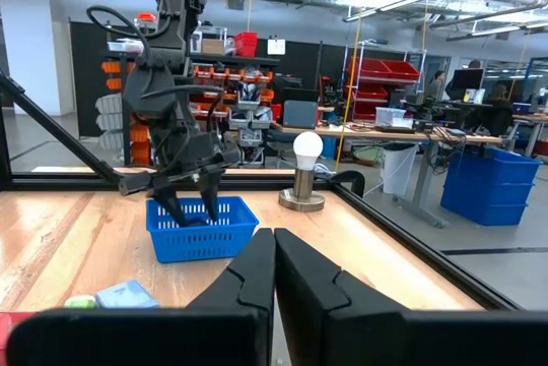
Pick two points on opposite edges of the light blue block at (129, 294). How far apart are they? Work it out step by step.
Real size ~ 5.4 cm
Opposite edges: (96, 294), (149, 294)
Size in pixels = 149 - 96 = 53 px
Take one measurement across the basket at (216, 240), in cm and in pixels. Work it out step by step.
Real size ~ 14.3 cm
Opposite edges: (148, 231), (255, 227)
Size in pixels = sqrt((255 - 148)**2 + (231 - 227)**2) = 107 px
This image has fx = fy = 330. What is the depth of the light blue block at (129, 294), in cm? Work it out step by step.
Distance = focal length * real size / size in pixels = 330 * 5.4 / 53 = 33.6 cm
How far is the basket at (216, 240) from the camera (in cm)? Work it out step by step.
Distance = focal length * real size / size in pixels = 330 * 14.3 / 107 = 44.1 cm
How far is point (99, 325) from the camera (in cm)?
3.5
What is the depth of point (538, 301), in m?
1.806
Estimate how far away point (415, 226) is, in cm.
265.5
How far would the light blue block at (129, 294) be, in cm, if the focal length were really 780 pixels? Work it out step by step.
Distance = focal length * real size / size in pixels = 780 * 5.4 / 53 = 79.5 cm
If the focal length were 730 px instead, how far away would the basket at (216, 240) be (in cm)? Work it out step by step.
Distance = focal length * real size / size in pixels = 730 * 14.3 / 107 = 97.6 cm
